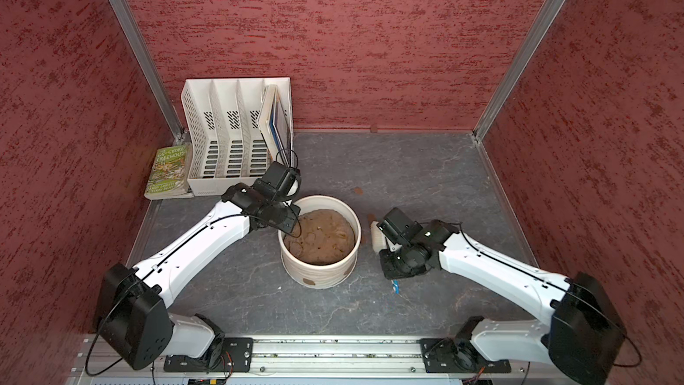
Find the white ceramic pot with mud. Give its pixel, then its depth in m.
(319, 251), 0.808 m
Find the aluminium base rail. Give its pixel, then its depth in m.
(387, 361), 0.753 m
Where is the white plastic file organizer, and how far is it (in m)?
(225, 146), 1.176 m
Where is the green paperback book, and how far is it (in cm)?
(169, 178), 104.4 cm
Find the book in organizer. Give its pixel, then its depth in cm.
(274, 124), 91.0 cm
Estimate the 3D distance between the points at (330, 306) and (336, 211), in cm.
24.8
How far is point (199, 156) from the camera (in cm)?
110.1
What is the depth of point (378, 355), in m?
0.769
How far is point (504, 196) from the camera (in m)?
1.114
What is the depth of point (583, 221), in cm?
79.4
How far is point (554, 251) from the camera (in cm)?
89.0
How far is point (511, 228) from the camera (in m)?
0.991
